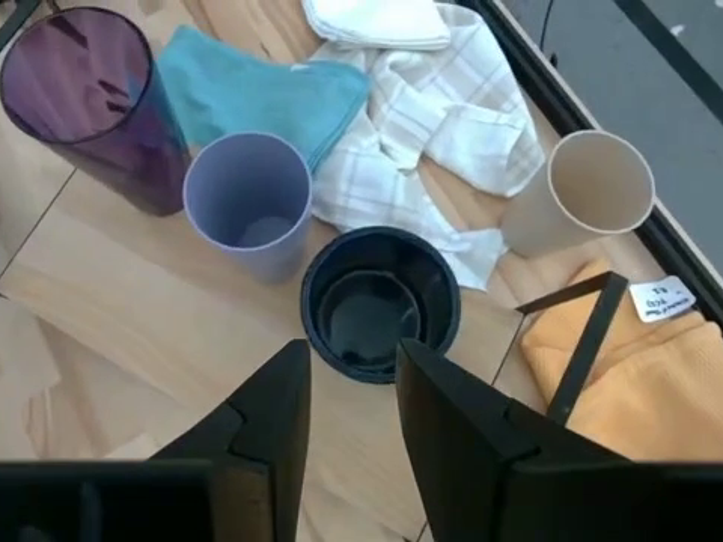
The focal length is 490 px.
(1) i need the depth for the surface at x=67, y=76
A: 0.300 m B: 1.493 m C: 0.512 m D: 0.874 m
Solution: A
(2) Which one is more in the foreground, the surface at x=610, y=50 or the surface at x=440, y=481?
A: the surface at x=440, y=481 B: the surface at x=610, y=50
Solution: A
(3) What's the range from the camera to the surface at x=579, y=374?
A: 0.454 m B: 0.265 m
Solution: B
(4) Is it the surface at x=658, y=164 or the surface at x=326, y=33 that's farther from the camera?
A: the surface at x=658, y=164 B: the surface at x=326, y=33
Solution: A
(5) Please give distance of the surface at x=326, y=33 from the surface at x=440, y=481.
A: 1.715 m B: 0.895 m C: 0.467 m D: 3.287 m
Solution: C
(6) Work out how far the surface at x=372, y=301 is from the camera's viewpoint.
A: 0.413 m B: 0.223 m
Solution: A
